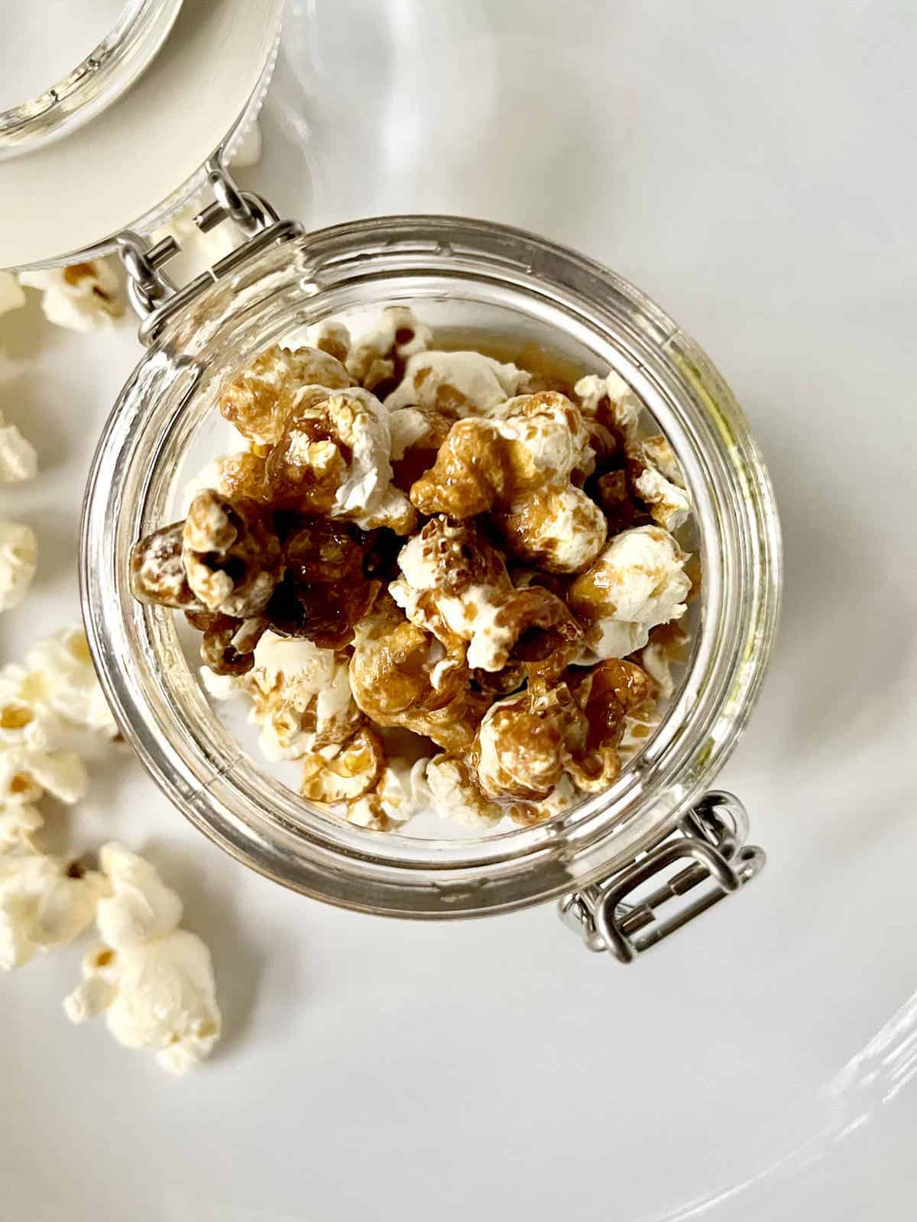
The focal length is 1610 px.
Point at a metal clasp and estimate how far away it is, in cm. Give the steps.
Location: (707, 864)
Opposite edges: (582, 938), (746, 825)
Size in the image = sqrt((746 - 582)**2 + (938 - 825)**2) = 199 px
Real size ~ 2.5 cm
Distance from the camera = focal length * real size / size in the image = 1610 * 2.5 / 199 = 20.2 cm
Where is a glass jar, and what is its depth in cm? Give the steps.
Location: (490, 308)
Opposite edges: (252, 253), (656, 938)
Size in the image = sqrt((656 - 252)**2 + (938 - 253)**2) = 795 px
Real size ~ 9.8 cm
Distance from the camera = focal length * real size / size in the image = 1610 * 9.8 / 795 = 19.8 cm
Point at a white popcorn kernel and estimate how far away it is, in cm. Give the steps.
Location: (147, 968)
Opposite edges: (113, 843), (179, 1073)
Size in the image = sqrt((179 - 113)**2 + (1073 - 843)**2) = 239 px
Real size ~ 3.3 cm
Distance from the camera = focal length * real size / size in the image = 1610 * 3.3 / 239 = 22.2 cm
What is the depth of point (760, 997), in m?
0.227
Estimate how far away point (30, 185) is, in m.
0.209
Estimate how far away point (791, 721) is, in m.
0.221
